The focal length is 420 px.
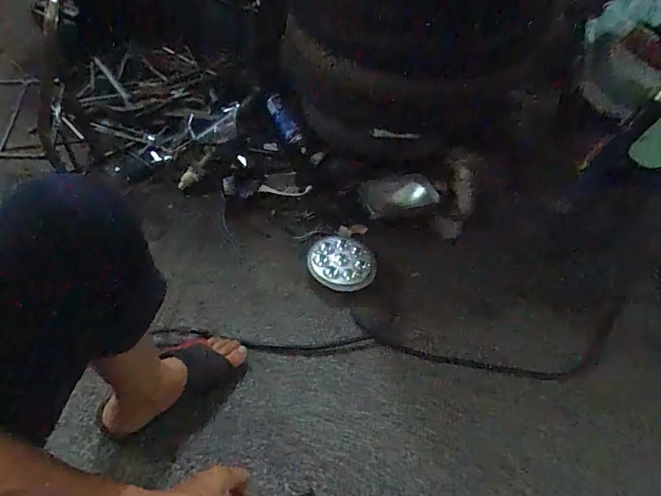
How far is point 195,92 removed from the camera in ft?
3.316

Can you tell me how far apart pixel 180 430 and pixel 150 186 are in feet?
1.744

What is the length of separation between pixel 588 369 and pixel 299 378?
470 millimetres

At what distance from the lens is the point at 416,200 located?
937 mm

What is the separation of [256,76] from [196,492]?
2.683 feet

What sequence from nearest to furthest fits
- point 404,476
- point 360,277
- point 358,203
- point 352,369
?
point 404,476 → point 352,369 → point 360,277 → point 358,203

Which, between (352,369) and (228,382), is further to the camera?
(352,369)

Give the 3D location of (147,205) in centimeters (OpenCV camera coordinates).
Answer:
(-39.4, -9.2, 88.6)

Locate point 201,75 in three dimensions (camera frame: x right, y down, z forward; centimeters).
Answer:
(-30.8, -40.9, 98.9)

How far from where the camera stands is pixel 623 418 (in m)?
0.669

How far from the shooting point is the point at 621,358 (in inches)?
27.81

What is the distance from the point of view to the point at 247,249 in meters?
0.850

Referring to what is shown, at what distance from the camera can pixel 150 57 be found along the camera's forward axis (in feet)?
3.342

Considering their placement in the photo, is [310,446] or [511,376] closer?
[310,446]

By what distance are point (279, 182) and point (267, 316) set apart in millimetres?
303

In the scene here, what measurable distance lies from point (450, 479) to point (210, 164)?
0.730 metres

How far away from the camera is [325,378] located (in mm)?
710

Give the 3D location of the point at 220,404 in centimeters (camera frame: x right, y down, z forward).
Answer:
(-16.9, 23.9, 63.8)

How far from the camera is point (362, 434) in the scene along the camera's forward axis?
2.175ft

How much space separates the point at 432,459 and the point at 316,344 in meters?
0.249

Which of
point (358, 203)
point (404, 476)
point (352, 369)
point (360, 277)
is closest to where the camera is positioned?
point (404, 476)

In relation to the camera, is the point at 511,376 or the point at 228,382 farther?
the point at 511,376

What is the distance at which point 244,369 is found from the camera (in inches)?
26.70
